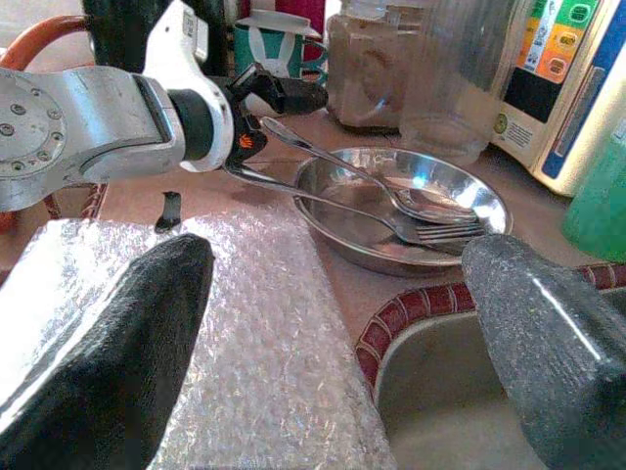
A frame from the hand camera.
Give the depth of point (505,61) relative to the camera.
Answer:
356 millimetres.
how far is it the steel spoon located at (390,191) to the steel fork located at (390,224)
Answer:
39 millimetres.
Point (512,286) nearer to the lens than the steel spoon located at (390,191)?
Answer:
Yes.
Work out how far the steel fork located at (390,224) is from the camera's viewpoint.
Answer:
299 millimetres.
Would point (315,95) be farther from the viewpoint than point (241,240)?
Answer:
Yes.
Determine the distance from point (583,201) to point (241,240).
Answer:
261 millimetres.
